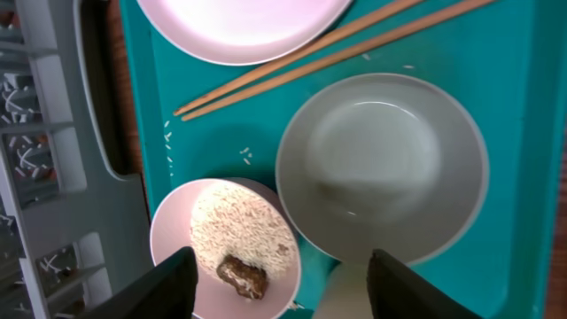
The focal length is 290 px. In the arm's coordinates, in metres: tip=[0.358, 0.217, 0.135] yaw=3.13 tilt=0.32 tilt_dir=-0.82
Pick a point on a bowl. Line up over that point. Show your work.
Bowl: at (383, 164)
Going straight down, the gripper lands at: (319, 172)
Gap right in the image ≈ 0.045 m
Gap up in the image ≈ 0.008 m
Image right, in the arm's axes = (cos(yaw), sin(yaw)) = (cos(3.13), sin(3.13)) = (-1.000, 0.012)
Image up, in the arm's axes = (-sin(yaw), cos(yaw)) = (-0.012, -1.000)
Move = gap right × image right + gap up × image up = 0.045 × (-1.000, 0.012) + 0.008 × (-0.012, -1.000) = (-0.045, -0.007) m
Goal = tip + move = (0.358, 0.217) + (-0.045, -0.007) = (0.313, 0.210) m
Length of the move = √((-0.045)² + (-0.007)²) = 0.046 m
Lined up to begin with (within 0.02 m)? 0.046 ≥ 0.02, so no
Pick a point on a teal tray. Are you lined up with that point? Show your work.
Teal tray: at (491, 54)
Going straight down, the gripper lands at: (319, 172)
Gap right in the image ≈ 0.107 m
Gap up in the image ≈ 0.083 m
Image right, in the arm's axes = (cos(yaw), sin(yaw)) = (cos(3.13), sin(3.13)) = (-1.000, 0.012)
Image up, in the arm's axes = (-sin(yaw), cos(yaw)) = (-0.012, -1.000)
Move = gap right × image right + gap up × image up = 0.107 × (-1.000, 0.012) + 0.083 × (-0.012, -1.000) = (-0.108, -0.082) m
Goal = tip + move = (0.358, 0.217) + (-0.108, -0.082) = (0.250, 0.135) m
Length of the move = √((-0.108)² + (-0.082)²) = 0.136 m
Lined up (within 0.02 m)? 0.136 ≥ 0.02, so no
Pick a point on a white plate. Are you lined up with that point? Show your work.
White plate: at (233, 32)
Going straight down, the gripper lands at: (319, 172)
Gap right in the image ≈ -0.068 m
Gap up in the image ≈ 0.103 m
Image right, in the arm's axes = (cos(yaw), sin(yaw)) = (cos(3.13), sin(3.13)) = (-1.000, 0.012)
Image up, in the arm's axes = (-sin(yaw), cos(yaw)) = (-0.012, -1.000)
Move = gap right × image right + gap up × image up = -0.068 × (-1.000, 0.012) + 0.103 × (-0.012, -1.000) = (0.067, -0.104) m
Goal = tip + move = (0.358, 0.217) + (0.067, -0.104) = (0.425, 0.113) m
Length of the move = √(0.067² + (-0.104)²) = 0.124 m
Lined up (within 0.02 m)? 0.124 ≥ 0.02, so no
